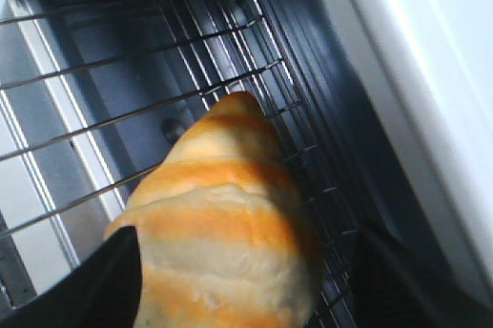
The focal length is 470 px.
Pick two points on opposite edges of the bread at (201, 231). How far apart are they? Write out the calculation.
Real span ≈ 6.8 cm
Edge pixels: (107, 231), (312, 231)
Span in the image = 312 - 107 = 205 px
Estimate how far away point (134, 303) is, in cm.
10.5
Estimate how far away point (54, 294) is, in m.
0.082
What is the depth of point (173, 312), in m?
0.130
